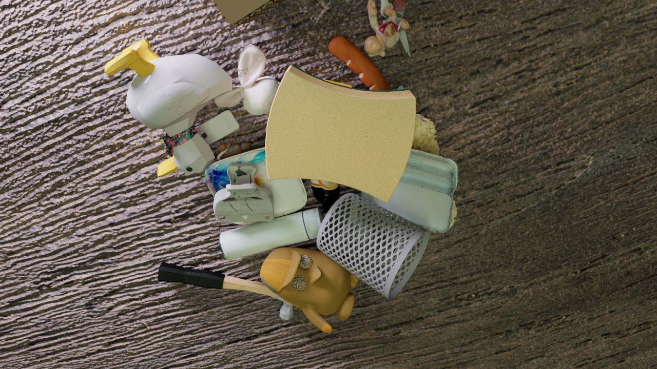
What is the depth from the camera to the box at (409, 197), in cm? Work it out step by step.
Edge pixels: (363, 192), (443, 232)
Real span across the line of sight ≈ 18.2 cm
Apparent span = sqrt((443 - 363)^2 + (232 - 192)^2) = 89 px
Focal length ≈ 470 px
Depth = focal length * real span / apparent span = 470 * 18.2 / 89 = 96.1 cm
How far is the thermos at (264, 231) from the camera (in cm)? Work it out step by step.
Edge pixels: (220, 247), (321, 220)
Real span across the line of sight ≈ 22.9 cm
Apparent span = sqrt((321 - 220)^2 + (247 - 220)^2) = 105 px
Depth = focal length * real span / apparent span = 470 * 22.9 / 105 = 102.5 cm
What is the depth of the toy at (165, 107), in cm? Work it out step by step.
Edge pixels: (138, 41), (204, 171)
Real span across the line of sight ≈ 27.7 cm
Apparent span = sqrt((204 - 138)^2 + (171 - 41)^2) = 146 px
Depth = focal length * real span / apparent span = 470 * 27.7 / 146 = 89.2 cm
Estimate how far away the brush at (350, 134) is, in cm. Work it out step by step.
Edge pixels: (268, 118), (411, 149)
Real span across the line of sight ≈ 26.0 cm
Apparent span = sqrt((411 - 268)^2 + (149 - 118)^2) = 146 px
Depth = focal length * real span / apparent span = 470 * 26.0 / 146 = 83.7 cm
